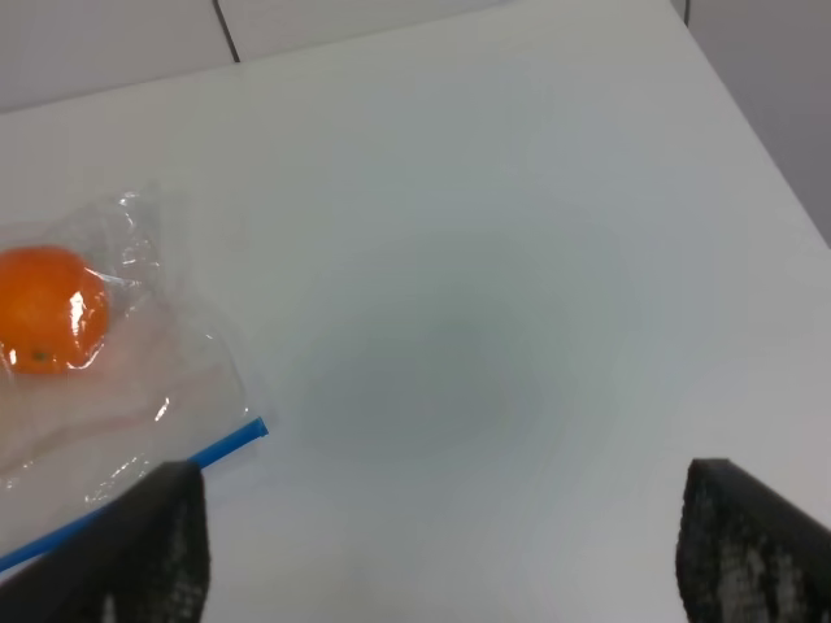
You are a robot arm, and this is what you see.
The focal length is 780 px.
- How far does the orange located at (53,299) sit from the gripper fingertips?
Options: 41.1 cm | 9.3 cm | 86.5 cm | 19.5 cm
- 41.1 cm
